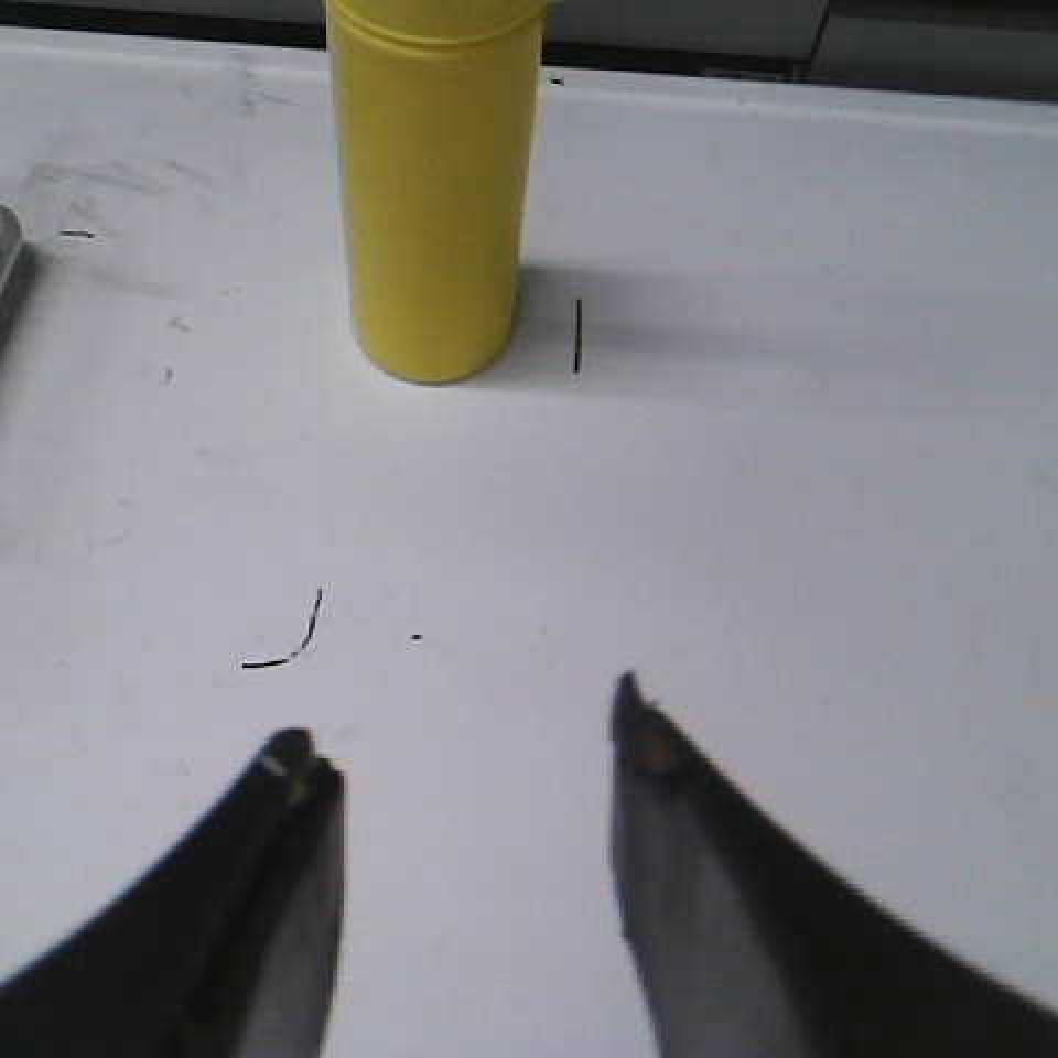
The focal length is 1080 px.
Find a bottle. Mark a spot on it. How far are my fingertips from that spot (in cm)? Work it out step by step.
Where the fingertips would meet: pixel (480, 801), depth ≈ 11.7 cm
Bottle: pixel (430, 76), depth ≈ 28.7 cm
Ahead = object depth − fingertip depth = 28.7 − 11.7 = 17.0 cm
Right of the fingertips ≈ -0.9 cm
Down from the fingertips ≈ -14.4 cm
Distance = √(ahead² + right² + down²) = √(17.0² + (-0.9)² + (-14.4)²) = 22.3 cm
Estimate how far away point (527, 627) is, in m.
0.358
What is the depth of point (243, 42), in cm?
52.3
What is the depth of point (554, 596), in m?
0.365
